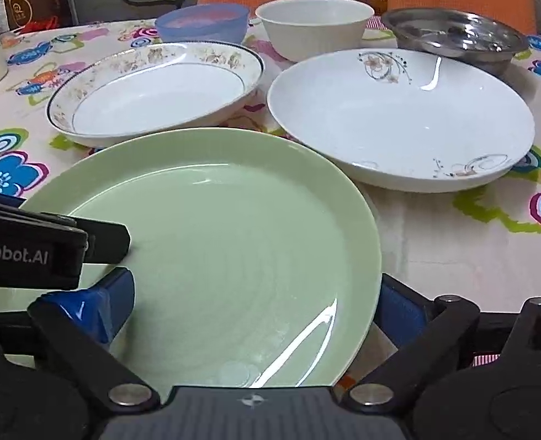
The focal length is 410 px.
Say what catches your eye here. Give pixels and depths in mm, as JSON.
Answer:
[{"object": "gold-rimmed plate", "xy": [155, 95], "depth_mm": 334}, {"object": "white floral plate", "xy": [398, 123], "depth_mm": 285}]

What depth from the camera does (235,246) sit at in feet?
0.546

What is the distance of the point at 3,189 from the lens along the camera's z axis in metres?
0.252

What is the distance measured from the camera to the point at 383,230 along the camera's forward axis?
206 millimetres

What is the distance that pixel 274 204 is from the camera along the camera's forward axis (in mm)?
178

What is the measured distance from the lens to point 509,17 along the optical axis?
761 mm

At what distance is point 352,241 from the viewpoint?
150mm

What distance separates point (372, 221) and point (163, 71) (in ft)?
0.943

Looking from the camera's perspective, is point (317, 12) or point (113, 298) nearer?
point (113, 298)

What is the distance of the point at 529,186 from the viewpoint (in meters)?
0.223

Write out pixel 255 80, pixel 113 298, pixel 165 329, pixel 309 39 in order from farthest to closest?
pixel 309 39 → pixel 255 80 → pixel 165 329 → pixel 113 298

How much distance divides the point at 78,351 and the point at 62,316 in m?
0.016

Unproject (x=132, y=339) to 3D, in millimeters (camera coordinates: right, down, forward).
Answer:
(-49, 44, 140)

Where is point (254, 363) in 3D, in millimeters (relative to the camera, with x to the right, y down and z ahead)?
(-5, 48, 131)

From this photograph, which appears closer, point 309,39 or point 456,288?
point 456,288

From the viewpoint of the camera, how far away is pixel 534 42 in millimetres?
430

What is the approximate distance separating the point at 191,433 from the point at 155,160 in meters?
0.167
